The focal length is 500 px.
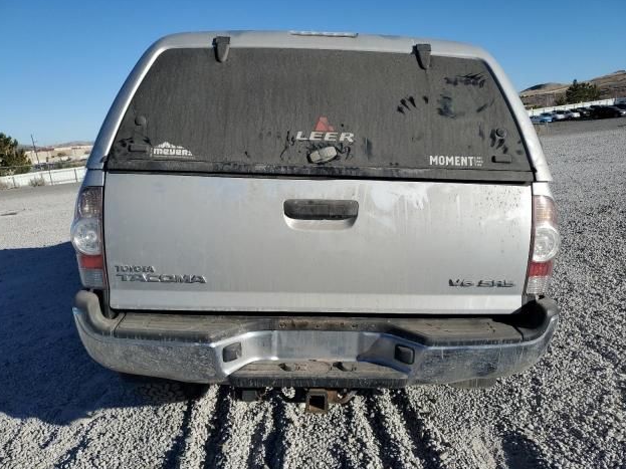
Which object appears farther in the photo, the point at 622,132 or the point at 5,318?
the point at 622,132

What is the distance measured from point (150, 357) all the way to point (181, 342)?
0.19 m

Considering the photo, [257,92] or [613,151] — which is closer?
[257,92]

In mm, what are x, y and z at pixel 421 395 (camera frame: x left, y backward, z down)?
(-750, -3439, 1111)

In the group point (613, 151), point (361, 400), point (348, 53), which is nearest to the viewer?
point (348, 53)

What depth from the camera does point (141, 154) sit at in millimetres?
2499

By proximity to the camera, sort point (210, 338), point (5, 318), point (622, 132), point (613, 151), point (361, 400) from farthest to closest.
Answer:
point (622, 132) > point (613, 151) > point (5, 318) > point (361, 400) > point (210, 338)

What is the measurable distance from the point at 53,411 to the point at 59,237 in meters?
6.99

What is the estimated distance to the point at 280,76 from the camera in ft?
8.97

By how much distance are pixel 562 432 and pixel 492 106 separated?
1.95m

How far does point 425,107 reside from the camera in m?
2.67

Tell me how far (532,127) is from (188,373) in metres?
2.20

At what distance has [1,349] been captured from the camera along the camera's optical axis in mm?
4305

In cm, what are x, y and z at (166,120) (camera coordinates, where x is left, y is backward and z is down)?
(77, -259, -60)

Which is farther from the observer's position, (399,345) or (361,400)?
(361,400)

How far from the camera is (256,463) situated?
271 cm

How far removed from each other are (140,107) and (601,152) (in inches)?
868

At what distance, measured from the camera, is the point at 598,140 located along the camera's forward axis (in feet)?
89.5

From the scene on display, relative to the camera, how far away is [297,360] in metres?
2.59

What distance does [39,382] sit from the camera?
3.72m

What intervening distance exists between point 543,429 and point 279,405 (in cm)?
163

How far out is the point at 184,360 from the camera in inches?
96.5

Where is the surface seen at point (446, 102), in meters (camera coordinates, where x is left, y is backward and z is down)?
(-0.72, -2.69, -0.71)
